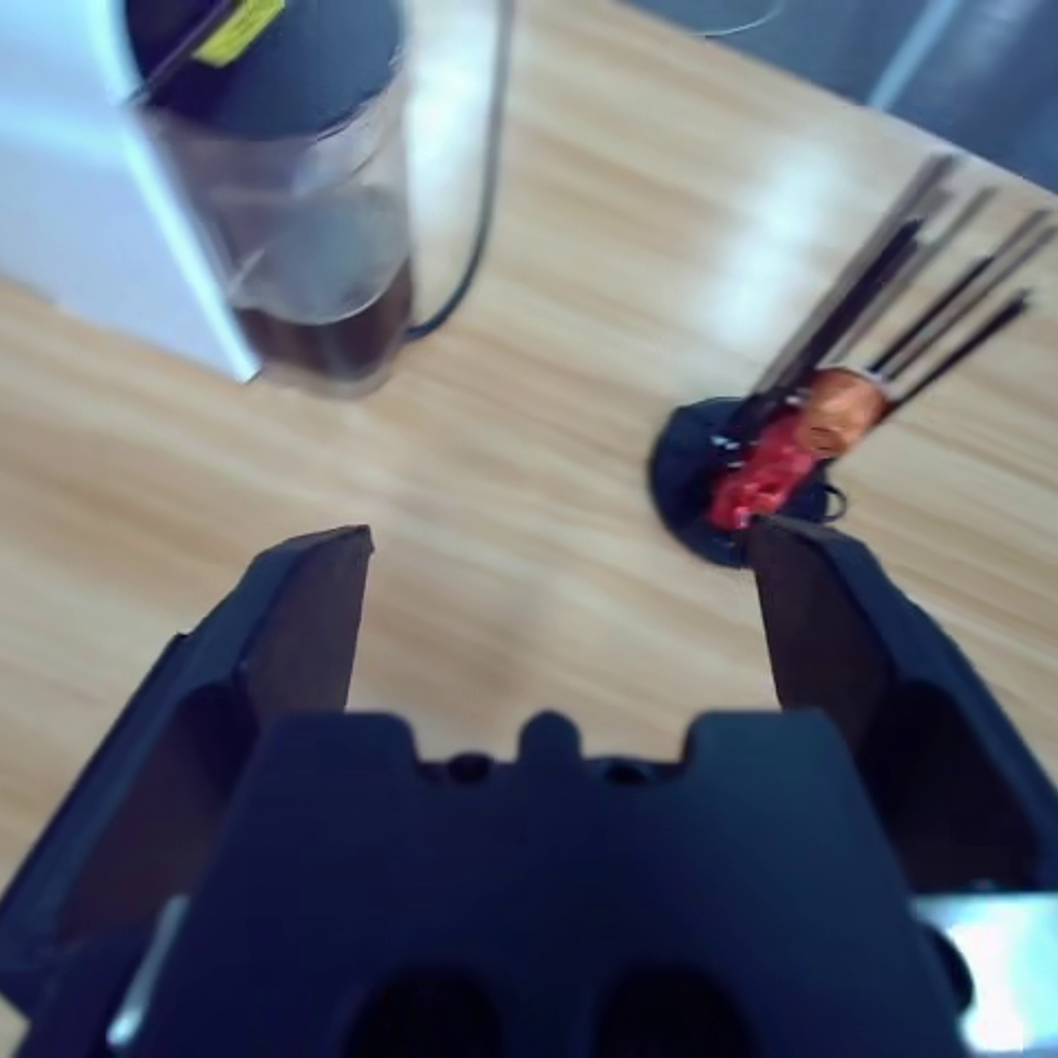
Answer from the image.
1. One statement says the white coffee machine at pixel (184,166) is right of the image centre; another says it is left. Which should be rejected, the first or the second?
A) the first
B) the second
A
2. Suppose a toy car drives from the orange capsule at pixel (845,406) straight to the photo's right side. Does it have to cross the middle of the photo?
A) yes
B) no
B
